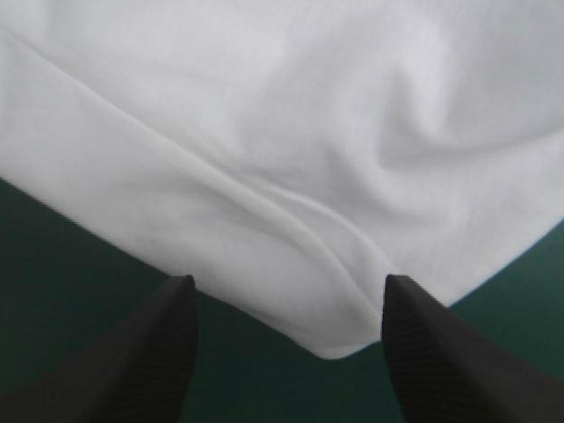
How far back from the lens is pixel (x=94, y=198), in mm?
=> About 152 mm from the camera.
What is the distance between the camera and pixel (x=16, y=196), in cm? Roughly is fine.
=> Looks like 16 cm.
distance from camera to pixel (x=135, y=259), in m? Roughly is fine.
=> The depth is 0.16 m.
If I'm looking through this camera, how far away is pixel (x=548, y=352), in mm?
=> 154 mm, roughly.
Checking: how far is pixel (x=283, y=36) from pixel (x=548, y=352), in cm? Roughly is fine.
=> I get 13 cm.
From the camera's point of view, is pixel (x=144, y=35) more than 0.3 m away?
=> no
